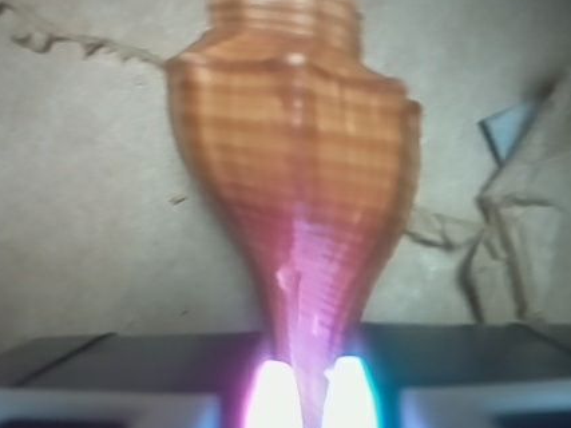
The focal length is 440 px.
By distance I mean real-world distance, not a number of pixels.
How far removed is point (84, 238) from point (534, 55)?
0.08 metres

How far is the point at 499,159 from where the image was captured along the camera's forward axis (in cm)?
7.3

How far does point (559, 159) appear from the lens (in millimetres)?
71

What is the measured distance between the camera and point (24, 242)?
0.07 m

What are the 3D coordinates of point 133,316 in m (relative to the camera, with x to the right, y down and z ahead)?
(-0.024, 0.016, 0.068)

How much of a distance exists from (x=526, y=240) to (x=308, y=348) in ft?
0.13

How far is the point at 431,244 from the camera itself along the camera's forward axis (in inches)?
2.79

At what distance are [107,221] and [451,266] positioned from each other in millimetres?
55

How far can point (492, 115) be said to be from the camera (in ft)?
0.24

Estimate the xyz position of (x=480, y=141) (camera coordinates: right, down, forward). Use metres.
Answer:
(0.033, -0.012, 0.074)

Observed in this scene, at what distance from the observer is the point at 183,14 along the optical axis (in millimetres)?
73

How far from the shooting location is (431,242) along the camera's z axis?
71 millimetres

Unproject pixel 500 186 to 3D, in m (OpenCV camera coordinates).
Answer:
(0.035, -0.004, 0.071)

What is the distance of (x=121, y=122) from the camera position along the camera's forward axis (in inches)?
2.79

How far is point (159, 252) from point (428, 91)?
0.05 meters

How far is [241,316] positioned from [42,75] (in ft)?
0.17

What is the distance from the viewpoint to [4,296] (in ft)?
0.22
